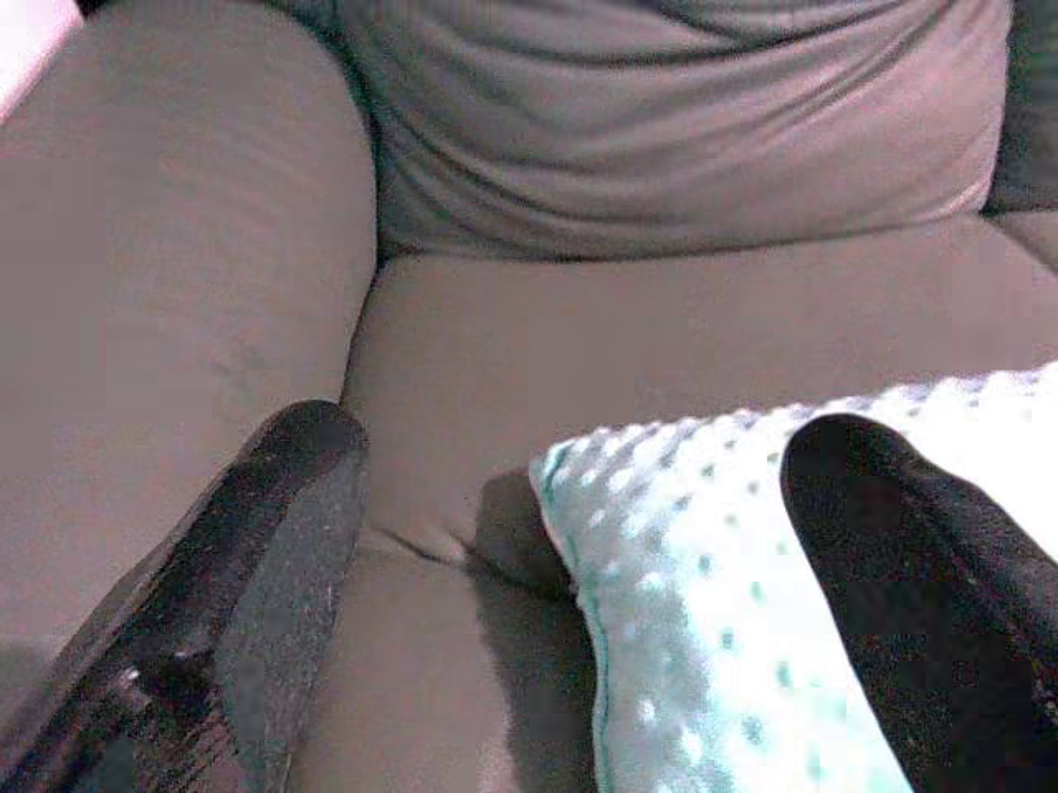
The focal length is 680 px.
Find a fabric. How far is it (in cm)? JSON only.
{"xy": [564, 128], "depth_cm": 45.6}
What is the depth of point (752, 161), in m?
0.482
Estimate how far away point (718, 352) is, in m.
0.447
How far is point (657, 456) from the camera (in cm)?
29.8
